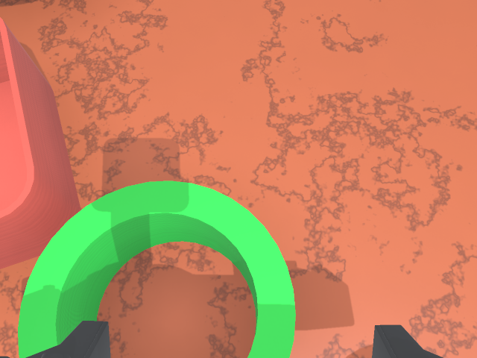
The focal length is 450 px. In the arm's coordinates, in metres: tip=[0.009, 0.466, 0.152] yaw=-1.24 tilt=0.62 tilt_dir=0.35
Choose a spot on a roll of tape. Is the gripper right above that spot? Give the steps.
Roll of tape: at (140, 227)
Where the gripper would land, going straight down: (244, 350)
Error right in the picture ≈ -0.045 m
Error up in the picture ≈ 0.049 m
Picture right, in the arm's axes = (cos(yaw), sin(yaw)) = (cos(-1.24), sin(-1.24)) = (0.325, -0.946)
Picture up, in the arm's axes = (-sin(yaw), cos(yaw)) = (0.946, 0.325)
Move = error right × picture right + error up × picture up = -0.045 × (0.325, -0.946) + 0.049 × (0.946, 0.325) = (0.032, 0.058) m
Target = tip + move = (0.009, 0.466) + (0.032, 0.058) = (0.041, 0.524) m
Distance to move = √(0.032² + 0.058²) = 0.066 m
Lined up (within 0.02 m)? 0.066 ≥ 0.02, so no
